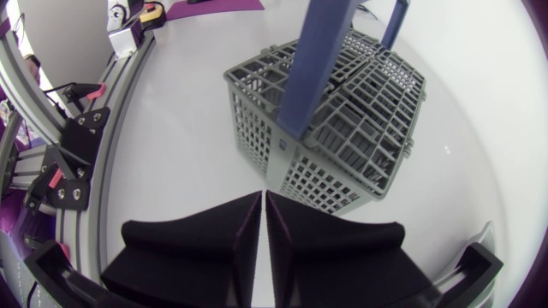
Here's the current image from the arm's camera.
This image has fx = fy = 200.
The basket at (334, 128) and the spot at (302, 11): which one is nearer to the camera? the basket at (334, 128)
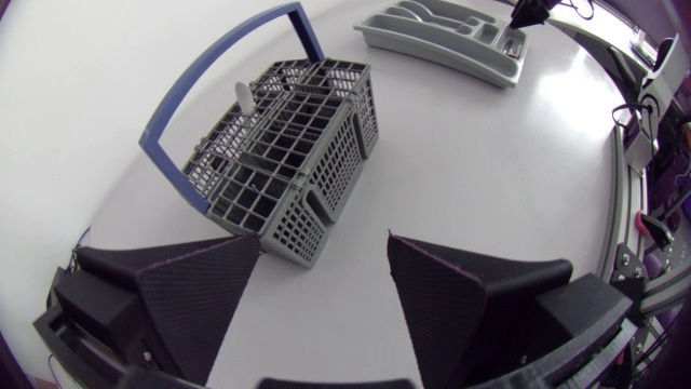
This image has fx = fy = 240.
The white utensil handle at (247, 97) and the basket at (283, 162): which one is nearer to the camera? the basket
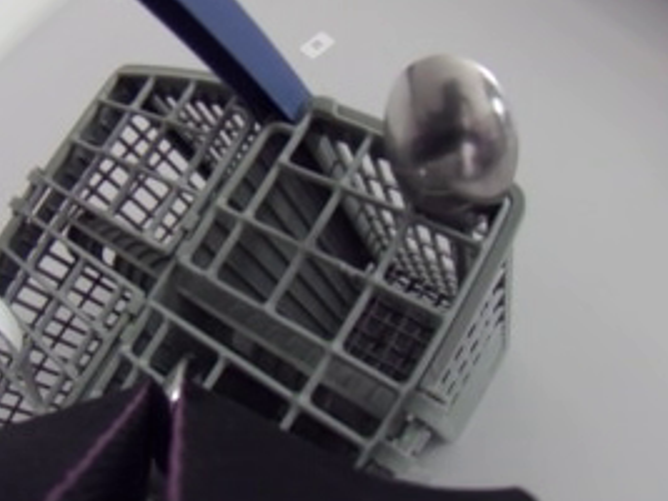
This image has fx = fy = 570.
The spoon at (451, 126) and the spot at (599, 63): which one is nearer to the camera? the spoon at (451, 126)
